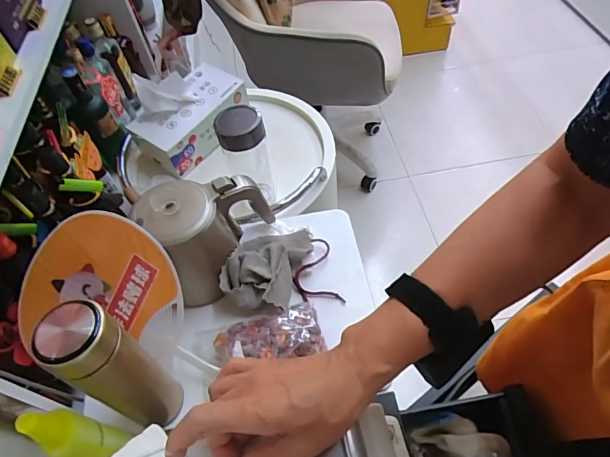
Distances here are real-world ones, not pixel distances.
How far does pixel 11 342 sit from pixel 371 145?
1.334 meters

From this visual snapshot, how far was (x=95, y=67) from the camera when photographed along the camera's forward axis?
944 mm

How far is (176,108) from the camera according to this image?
0.820 m

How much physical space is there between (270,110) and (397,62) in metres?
0.658

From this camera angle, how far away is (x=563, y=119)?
164.9 centimetres

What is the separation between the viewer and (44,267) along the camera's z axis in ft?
1.699

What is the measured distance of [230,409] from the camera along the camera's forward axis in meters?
0.284

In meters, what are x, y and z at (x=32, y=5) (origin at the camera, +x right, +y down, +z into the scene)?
(-0.447, -0.366, 0.686)

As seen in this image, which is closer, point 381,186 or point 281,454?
point 281,454

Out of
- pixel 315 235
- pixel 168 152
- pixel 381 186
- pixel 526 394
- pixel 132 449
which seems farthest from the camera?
pixel 381 186

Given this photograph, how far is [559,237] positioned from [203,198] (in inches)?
15.87

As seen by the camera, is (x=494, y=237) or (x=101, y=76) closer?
(x=494, y=237)

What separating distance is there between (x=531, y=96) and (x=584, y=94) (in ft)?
0.623

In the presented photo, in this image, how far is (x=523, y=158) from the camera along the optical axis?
1.557 metres

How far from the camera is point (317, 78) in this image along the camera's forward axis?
113.8 centimetres

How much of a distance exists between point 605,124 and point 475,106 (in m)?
1.676

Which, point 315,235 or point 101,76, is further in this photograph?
point 101,76

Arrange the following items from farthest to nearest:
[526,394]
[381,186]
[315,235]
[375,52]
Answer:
[381,186] → [375,52] → [315,235] → [526,394]

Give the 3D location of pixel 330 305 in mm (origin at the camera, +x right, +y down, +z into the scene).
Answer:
(36, 109, 594)

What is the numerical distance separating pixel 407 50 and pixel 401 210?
0.927 metres

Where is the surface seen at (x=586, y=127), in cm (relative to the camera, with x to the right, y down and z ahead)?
(17.3, -6.2, 25.8)

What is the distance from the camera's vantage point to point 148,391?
461mm

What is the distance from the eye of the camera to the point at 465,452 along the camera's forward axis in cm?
54.7
